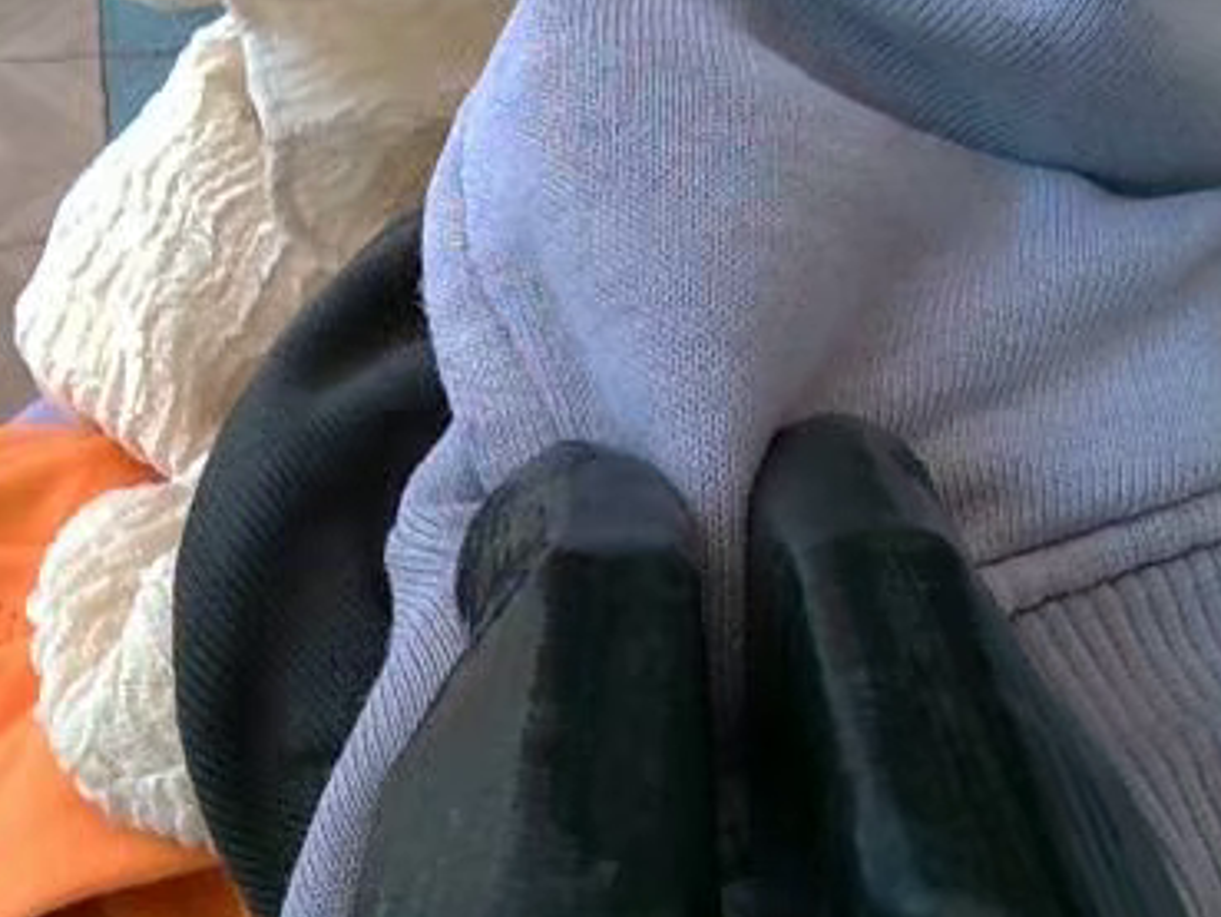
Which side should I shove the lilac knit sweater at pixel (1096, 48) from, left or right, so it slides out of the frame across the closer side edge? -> left
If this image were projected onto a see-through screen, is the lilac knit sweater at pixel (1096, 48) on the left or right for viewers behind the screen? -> left
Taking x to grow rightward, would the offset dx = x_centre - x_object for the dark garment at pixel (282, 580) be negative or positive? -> positive
